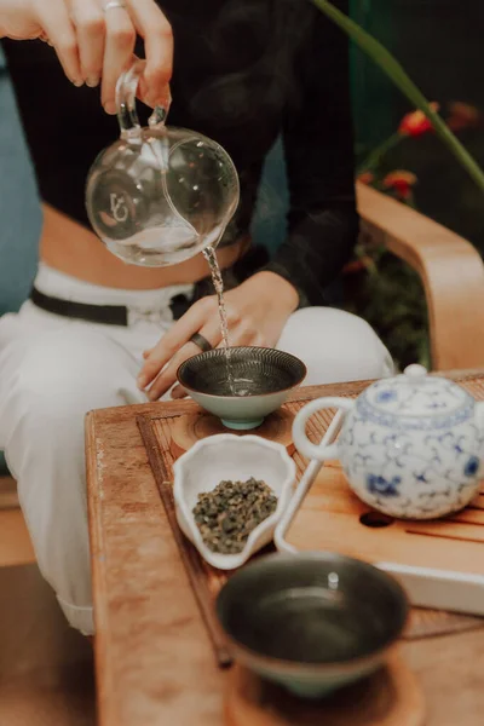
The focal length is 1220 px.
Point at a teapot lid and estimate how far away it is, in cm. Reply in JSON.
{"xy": [416, 402], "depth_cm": 65.5}
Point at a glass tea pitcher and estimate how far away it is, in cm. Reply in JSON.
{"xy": [159, 186], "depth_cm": 76.2}
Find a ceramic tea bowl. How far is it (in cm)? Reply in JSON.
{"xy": [311, 620], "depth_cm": 57.3}
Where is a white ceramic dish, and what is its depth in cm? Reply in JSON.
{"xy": [231, 467], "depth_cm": 73.3}
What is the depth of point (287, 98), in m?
1.10
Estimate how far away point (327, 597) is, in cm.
58.2
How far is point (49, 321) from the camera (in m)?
1.02
